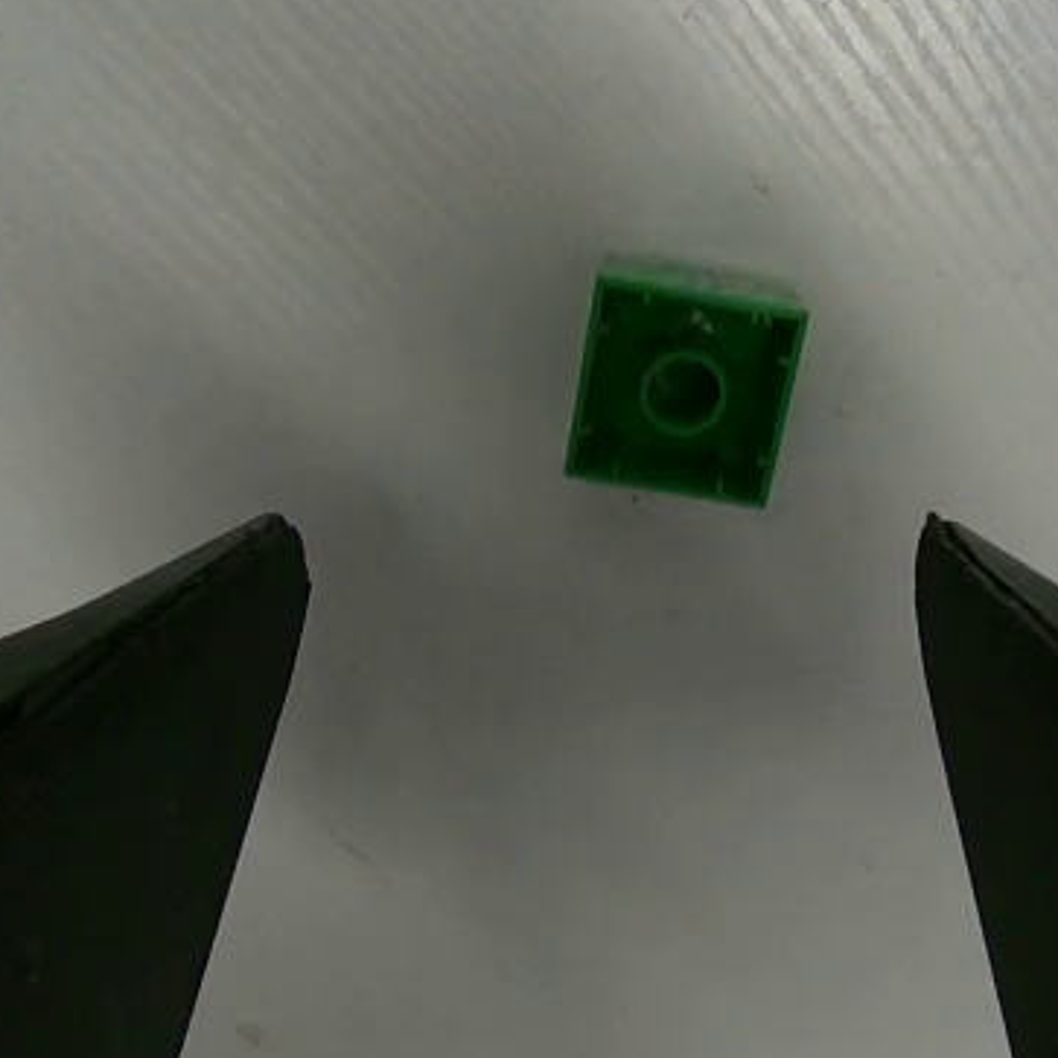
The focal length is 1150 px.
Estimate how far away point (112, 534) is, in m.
0.20
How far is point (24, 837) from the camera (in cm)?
8.4
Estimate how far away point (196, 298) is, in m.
0.19
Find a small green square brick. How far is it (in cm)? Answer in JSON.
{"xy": [692, 348], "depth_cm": 17.0}
